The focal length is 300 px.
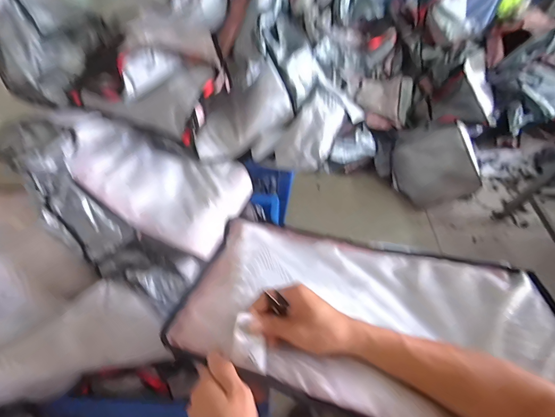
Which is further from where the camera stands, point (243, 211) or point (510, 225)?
point (510, 225)

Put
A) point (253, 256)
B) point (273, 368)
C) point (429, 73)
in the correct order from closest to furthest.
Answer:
1. point (273, 368)
2. point (253, 256)
3. point (429, 73)

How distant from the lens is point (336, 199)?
1434mm

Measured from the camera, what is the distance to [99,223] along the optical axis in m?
0.77

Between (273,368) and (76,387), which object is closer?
(273,368)

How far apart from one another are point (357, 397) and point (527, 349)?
300mm

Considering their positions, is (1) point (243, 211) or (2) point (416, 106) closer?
(1) point (243, 211)

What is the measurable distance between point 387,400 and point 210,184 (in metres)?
0.70

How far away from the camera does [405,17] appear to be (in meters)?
1.71

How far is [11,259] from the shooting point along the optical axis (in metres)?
0.78

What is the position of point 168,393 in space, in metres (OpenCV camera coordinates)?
(-0.254, 0.429, 0.705)

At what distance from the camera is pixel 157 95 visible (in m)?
0.75

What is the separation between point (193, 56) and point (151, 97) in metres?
0.15

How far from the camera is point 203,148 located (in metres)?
0.93

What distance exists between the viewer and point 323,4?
1.69 metres

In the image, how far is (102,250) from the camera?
777 millimetres

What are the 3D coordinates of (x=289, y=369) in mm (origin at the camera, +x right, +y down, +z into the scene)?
(15, 196, 372)

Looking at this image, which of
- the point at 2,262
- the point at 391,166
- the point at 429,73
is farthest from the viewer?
the point at 429,73

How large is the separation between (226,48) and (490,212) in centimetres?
154.4

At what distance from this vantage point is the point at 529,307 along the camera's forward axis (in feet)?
1.70

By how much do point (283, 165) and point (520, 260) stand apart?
4.313ft

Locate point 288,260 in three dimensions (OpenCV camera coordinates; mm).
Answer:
(20, 91, 538)

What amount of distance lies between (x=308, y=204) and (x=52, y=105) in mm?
990
